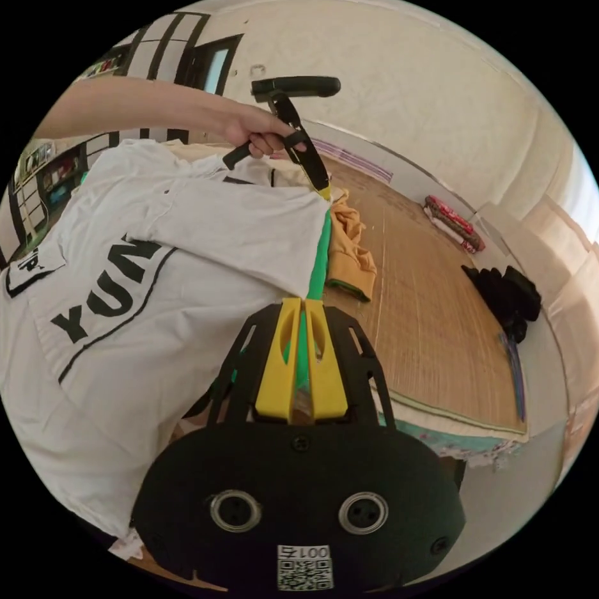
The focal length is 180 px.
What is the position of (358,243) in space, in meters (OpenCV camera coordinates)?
(0.156, -0.146, 0.442)

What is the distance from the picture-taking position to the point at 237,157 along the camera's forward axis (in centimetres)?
22.0

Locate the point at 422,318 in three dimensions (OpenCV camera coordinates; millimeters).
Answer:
(275, 42, 343)

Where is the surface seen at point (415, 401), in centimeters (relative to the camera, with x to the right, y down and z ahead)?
(18.2, 16.0, 21.9)

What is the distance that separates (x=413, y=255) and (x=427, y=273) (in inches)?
3.34

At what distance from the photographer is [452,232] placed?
1101mm

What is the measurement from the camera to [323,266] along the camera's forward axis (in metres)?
0.273

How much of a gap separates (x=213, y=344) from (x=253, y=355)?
0.333 ft

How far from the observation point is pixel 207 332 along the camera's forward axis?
15.4 cm

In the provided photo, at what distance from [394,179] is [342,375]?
2.117 m

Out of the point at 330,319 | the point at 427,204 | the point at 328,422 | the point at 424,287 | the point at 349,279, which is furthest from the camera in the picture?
the point at 427,204

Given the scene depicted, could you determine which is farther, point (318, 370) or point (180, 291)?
point (180, 291)

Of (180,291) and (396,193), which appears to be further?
(396,193)

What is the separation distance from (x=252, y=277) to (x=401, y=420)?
0.281 m

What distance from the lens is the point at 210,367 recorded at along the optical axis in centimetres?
14.9

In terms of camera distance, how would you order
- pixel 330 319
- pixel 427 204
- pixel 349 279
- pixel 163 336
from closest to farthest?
pixel 330 319
pixel 163 336
pixel 349 279
pixel 427 204

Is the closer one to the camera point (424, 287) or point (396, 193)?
point (424, 287)

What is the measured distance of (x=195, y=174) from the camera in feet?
0.976

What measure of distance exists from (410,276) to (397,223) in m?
0.431

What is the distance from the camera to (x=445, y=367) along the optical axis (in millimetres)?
276

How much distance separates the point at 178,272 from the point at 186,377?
0.344 ft

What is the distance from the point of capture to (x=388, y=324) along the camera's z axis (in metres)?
0.296

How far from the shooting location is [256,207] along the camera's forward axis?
21.9 cm
